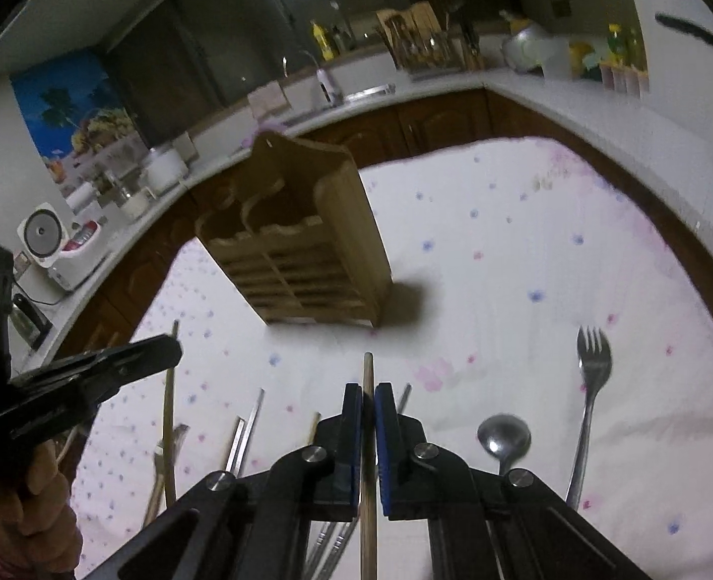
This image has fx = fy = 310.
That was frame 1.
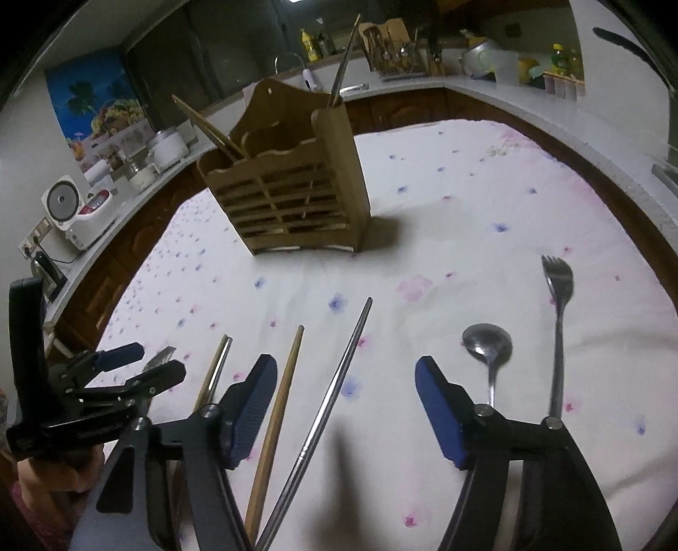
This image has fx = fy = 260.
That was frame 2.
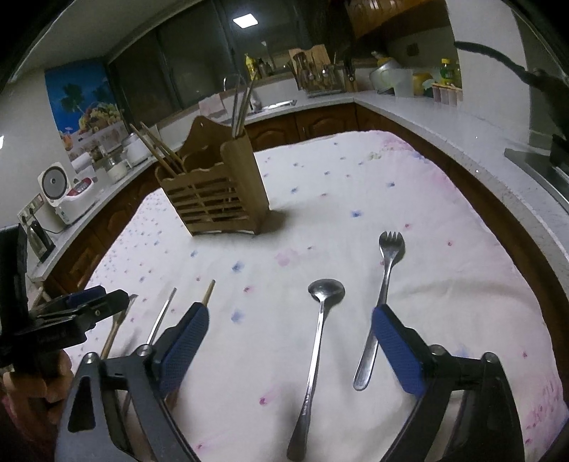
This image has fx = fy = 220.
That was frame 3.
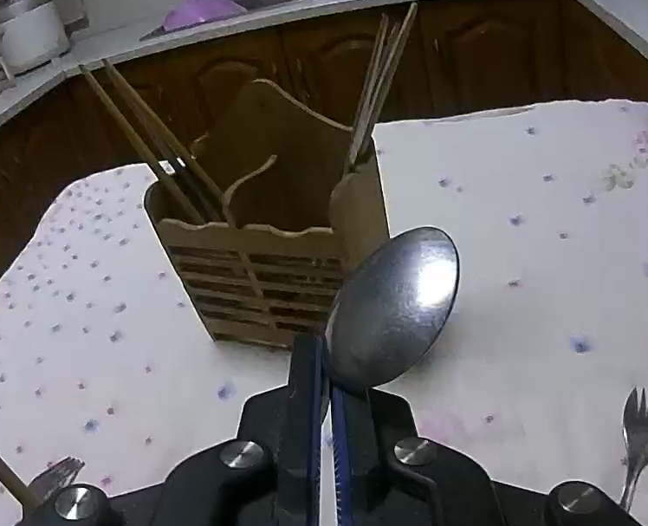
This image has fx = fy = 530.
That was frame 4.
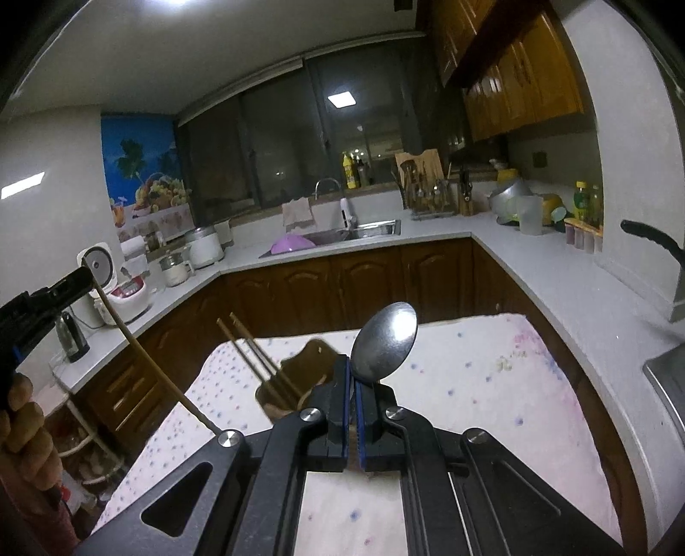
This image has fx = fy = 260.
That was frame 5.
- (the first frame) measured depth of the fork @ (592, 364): 6.7 inches
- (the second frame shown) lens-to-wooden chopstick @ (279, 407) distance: 6.5 inches
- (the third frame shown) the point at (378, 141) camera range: 17.9 inches
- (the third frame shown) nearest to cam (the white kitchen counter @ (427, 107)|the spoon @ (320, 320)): The spoon
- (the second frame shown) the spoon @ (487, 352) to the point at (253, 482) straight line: 7.0 inches
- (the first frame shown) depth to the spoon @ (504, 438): 6.6 inches
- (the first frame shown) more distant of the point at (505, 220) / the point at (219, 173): The point at (219, 173)
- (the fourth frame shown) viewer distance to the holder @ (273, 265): 13.3 inches
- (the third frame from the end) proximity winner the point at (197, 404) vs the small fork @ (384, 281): The point at (197, 404)
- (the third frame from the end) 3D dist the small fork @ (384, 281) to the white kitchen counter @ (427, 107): 30.3 inches
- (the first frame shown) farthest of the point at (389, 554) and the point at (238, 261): The point at (238, 261)
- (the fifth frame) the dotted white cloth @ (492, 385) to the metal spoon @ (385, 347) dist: 15.4 inches
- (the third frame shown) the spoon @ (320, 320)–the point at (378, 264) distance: 3.4 inches
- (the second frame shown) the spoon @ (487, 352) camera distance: 5.9 inches
